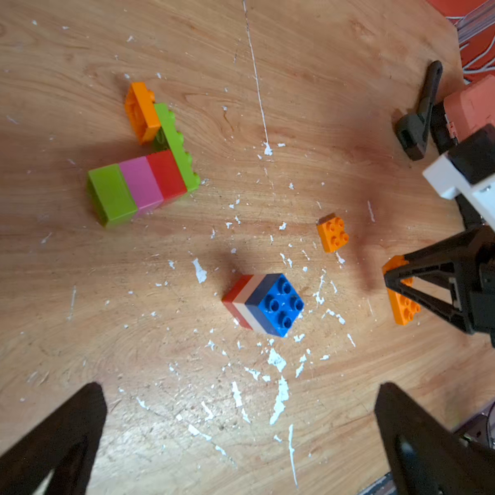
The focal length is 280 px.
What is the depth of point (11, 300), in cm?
17.1
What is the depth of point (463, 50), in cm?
67.4
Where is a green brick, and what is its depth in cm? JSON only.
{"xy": [114, 203], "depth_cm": 17.8}
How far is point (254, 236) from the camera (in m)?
0.269
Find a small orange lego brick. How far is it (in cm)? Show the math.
Location: (334, 238)
Edges: (327, 216), (338, 248)
Size in pixels = √((338 - 327)² + (248 - 216)²) = 34 px
Actual size ≈ 3.6 cm
Distance = focal length · actual size / size in pixels = 280 · 3.6 / 34 = 29.6 cm
